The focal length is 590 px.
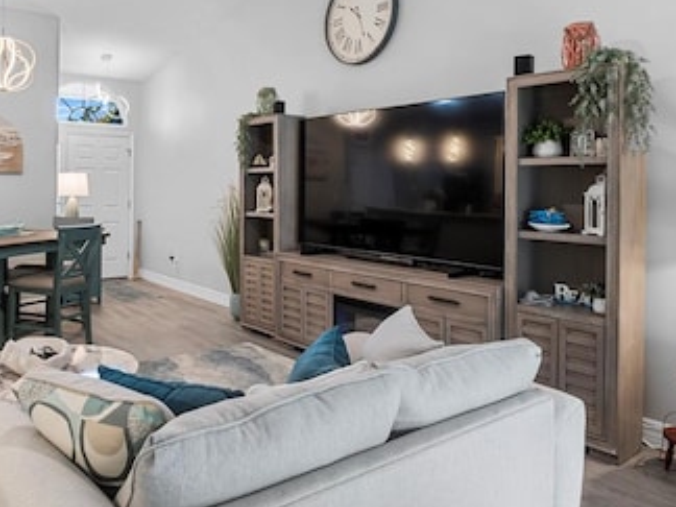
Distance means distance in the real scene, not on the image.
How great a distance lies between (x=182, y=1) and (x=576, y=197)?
4025 millimetres

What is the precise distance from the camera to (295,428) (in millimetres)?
1219

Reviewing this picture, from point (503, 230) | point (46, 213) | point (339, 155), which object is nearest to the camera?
point (503, 230)

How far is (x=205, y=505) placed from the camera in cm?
110

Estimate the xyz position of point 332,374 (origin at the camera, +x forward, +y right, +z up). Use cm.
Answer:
(149, -2, -29)

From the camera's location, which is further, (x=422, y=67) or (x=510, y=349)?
(x=422, y=67)

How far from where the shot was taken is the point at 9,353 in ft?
8.33

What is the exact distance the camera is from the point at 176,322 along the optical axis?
5.29 metres

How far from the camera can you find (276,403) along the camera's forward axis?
1.25 metres

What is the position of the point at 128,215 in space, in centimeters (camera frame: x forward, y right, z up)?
(742, -278, 50)

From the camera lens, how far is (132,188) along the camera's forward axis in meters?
7.43

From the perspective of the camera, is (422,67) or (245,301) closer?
(422,67)

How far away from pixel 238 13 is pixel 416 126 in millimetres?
2668

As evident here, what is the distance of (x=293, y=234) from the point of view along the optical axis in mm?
4895

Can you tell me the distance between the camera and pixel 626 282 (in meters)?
3.15

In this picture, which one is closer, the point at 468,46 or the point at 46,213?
the point at 468,46

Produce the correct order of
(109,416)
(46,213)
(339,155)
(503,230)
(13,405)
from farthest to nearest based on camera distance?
(46,213) > (339,155) > (503,230) > (13,405) > (109,416)

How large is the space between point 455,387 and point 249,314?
3.60m

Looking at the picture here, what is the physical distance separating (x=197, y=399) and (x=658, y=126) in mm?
2919

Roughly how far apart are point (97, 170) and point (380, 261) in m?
4.42

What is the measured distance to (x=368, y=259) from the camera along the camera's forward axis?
4.50m

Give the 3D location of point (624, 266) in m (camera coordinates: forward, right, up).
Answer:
(3.13, 1.36, -0.04)

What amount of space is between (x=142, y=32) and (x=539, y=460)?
18.8 ft
